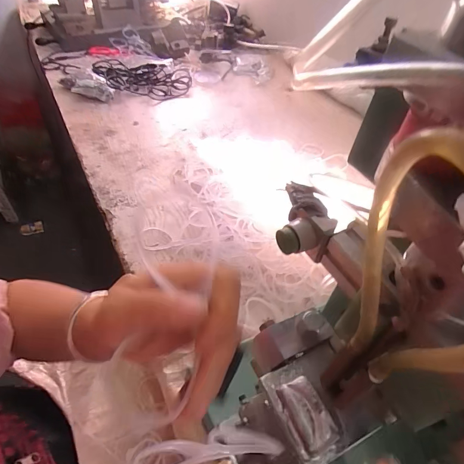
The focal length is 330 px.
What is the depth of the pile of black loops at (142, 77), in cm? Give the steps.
Edges: (92, 71), (192, 80)
Physical size ≈ 31.7 cm
Apparent size = √((192 - 92)² + (80 - 71)²) = 100 px
Depth = focal length × physical size / apparent size = 330 × 31.7 / 100 = 104.6 cm
